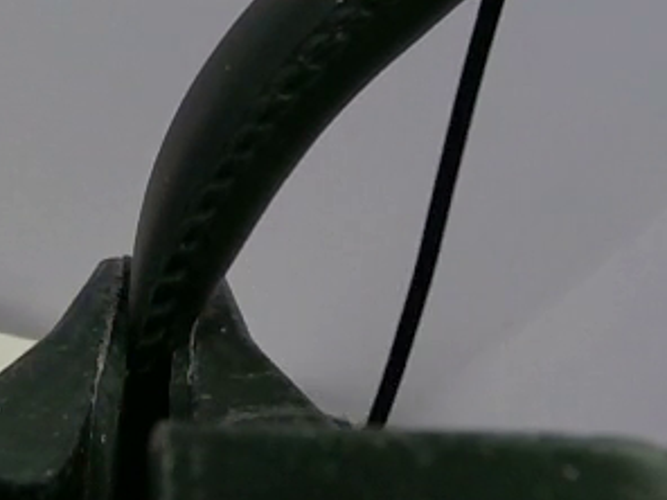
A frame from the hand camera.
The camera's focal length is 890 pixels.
From the viewpoint, the point at [339, 372] is farther than the headband @ [285, 66] by approximately 871 millimeters.
Of the two, the point at [57, 97] and the point at [118, 386], the one nearest the camera is the point at [118, 386].
In this image, the depth of the point at [111, 95] is roughly 635 millimeters.
The depth of the point at [79, 244] is 734 millimeters.
A string stretched from the headband @ [285, 66] to the point at [118, 386] would measure 40 millimeters.
